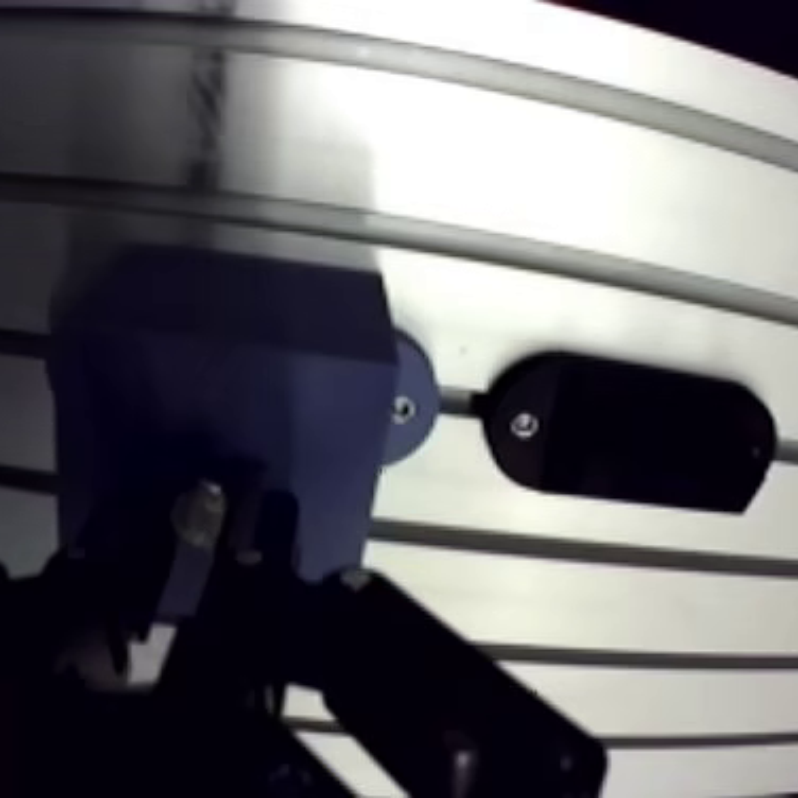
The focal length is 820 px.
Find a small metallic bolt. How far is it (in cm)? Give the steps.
Location: (200, 508)
Endpoints: (190, 543), (208, 480)
Size in pixels = sqrt((208 - 190)^2 + (543 - 480)^2) = 66 px
Real size: about 1.4 cm
Depth = focal length * real size / size in pixels = 820 * 1.4 / 66 = 17.4 cm
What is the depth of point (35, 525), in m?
0.271
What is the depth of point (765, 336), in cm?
24.3
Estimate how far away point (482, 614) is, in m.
0.290
